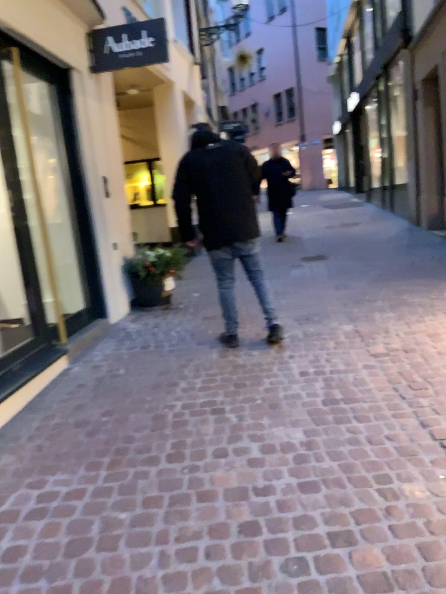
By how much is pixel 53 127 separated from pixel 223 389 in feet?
9.37

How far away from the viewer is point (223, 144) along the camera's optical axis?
11.7 ft

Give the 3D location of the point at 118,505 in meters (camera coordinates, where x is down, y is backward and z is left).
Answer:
(0.87, -2.02, 0.42)

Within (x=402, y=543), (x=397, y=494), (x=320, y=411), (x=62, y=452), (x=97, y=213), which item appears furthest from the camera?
(x=97, y=213)

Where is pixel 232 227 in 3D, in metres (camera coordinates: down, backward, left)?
(-0.44, -3.51, -0.07)

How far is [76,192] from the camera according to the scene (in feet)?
14.9

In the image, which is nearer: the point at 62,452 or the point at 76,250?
the point at 62,452

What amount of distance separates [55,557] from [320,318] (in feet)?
9.84

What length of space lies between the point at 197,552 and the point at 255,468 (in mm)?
540

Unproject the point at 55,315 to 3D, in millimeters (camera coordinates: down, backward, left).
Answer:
(192, -3822, 1273)

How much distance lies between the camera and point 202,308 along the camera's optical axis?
495cm

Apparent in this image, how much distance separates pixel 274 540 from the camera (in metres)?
1.78

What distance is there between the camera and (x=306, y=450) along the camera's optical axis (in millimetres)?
2330

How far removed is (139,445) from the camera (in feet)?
8.10

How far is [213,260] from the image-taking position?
374 centimetres

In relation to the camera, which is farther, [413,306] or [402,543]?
[413,306]

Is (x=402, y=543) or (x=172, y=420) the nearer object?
(x=402, y=543)

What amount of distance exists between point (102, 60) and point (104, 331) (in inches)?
97.8

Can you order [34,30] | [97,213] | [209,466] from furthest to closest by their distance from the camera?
[97,213], [34,30], [209,466]

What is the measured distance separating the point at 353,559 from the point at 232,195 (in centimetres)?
244

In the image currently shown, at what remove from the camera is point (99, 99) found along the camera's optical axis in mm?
4766

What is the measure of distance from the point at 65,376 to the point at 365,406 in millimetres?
2006

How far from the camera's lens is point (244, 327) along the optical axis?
4.28 meters
